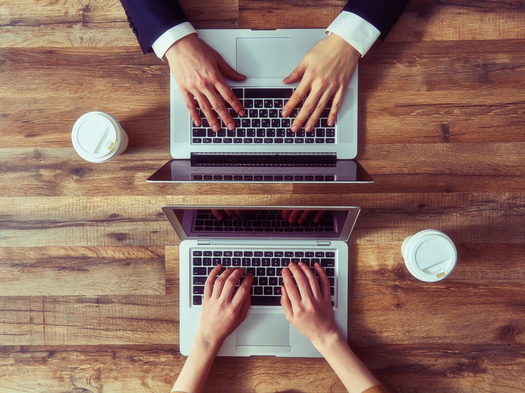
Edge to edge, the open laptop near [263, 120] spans 0.342 meters.
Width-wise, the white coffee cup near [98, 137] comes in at 0.091 meters.
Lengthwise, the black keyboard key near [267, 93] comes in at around 0.090 meters.
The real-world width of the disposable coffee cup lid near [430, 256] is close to 0.091 meters.
